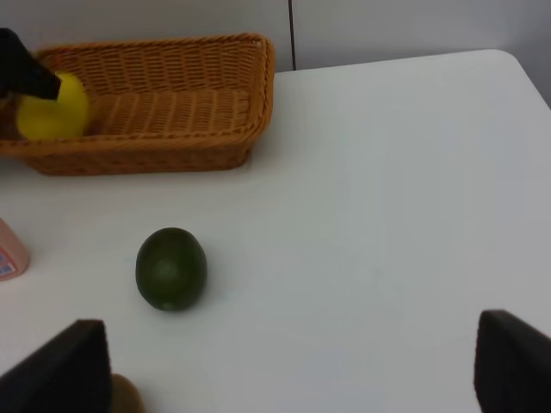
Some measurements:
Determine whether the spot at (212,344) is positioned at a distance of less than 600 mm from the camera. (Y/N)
Y
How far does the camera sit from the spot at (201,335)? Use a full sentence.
The camera is separated from the spot at (201,335) by 420 mm.
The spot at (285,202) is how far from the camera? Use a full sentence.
Measured from the camera, the spot at (285,202) is 512 mm away.
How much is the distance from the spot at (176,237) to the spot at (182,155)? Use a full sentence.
As the crow flies, the spot at (176,237) to the spot at (182,155) is 119 mm.
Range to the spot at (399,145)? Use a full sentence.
The camera sees the spot at (399,145) at a depth of 552 mm.
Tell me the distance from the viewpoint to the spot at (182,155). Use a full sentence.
The camera is separated from the spot at (182,155) by 522 mm.
